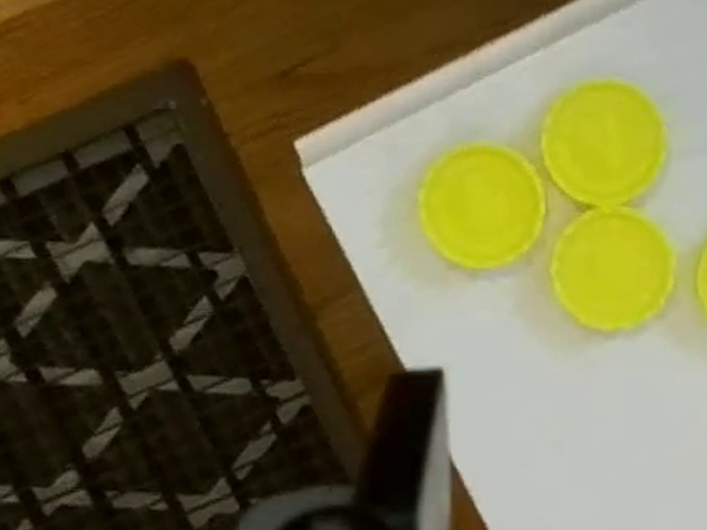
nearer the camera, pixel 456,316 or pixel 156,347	Pixel 456,316.
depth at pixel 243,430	40.1 inches.
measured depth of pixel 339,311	38.6 inches.
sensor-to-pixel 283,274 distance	38.7 inches.
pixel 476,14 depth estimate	35.7 inches.
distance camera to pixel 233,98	37.4 inches.
